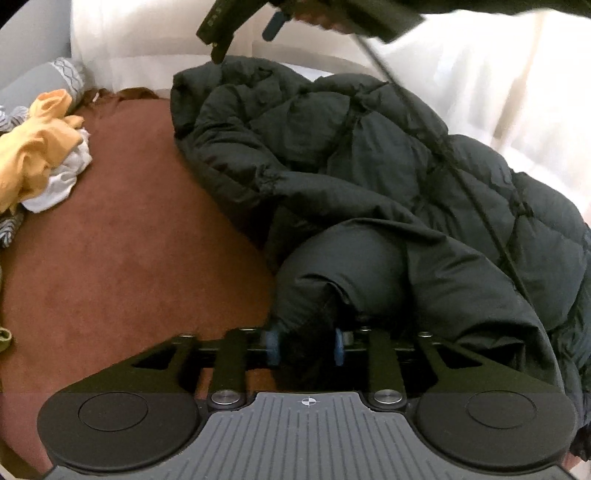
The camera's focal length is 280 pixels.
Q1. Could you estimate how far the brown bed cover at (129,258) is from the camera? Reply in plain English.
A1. 9 inches from the camera.

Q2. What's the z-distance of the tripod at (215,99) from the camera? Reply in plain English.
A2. This photo doesn't show any tripod.

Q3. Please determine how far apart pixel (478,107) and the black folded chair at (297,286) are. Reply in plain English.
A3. The camera can't see the black folded chair from here.

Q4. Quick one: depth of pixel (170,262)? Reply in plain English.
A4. Its depth is about 9 inches.

